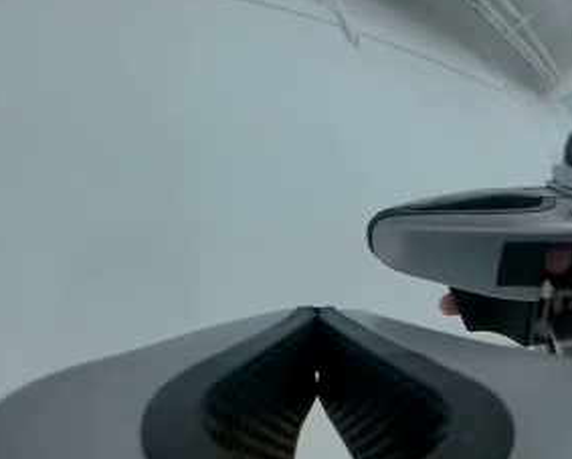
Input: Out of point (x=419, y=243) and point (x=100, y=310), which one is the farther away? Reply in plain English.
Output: Point (x=100, y=310), it's more distant.
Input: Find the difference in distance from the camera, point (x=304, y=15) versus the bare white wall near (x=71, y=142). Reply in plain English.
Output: About 50.4cm.
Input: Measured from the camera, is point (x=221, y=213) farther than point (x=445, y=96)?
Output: Nope
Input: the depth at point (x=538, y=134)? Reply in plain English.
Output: 239.3cm or so.
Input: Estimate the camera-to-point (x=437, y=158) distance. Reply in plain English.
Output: Point (x=437, y=158) sits about 111.6cm away.
